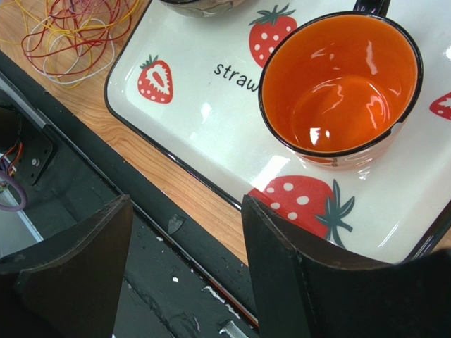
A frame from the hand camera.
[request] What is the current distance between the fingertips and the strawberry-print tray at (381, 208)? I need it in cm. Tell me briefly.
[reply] 16.9cm away.
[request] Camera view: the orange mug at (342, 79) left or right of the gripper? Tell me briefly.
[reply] Hmm, right.
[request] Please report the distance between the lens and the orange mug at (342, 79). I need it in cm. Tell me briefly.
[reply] That's 24.7cm.
